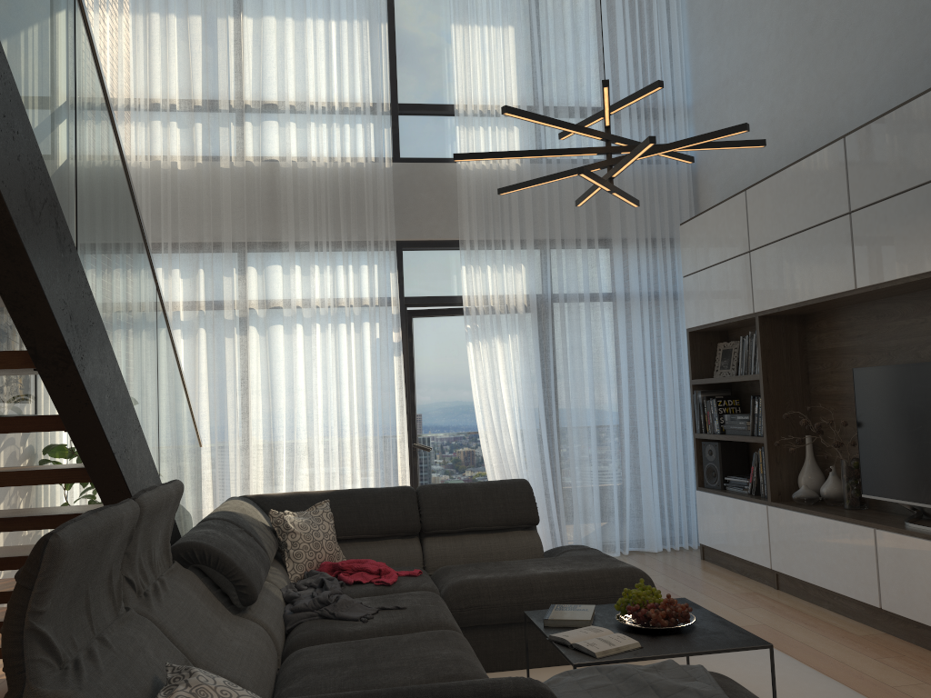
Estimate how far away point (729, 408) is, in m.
5.588
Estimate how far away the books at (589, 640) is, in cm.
282.4
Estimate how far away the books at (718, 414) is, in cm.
569.4
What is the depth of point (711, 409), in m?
5.828
